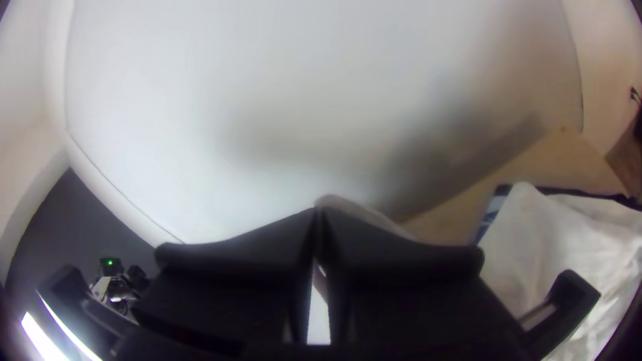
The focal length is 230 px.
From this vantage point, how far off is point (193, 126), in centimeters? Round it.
56
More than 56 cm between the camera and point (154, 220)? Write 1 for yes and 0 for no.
1
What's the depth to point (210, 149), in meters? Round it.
0.61
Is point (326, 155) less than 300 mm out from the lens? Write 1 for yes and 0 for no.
0
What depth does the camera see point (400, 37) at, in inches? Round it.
15
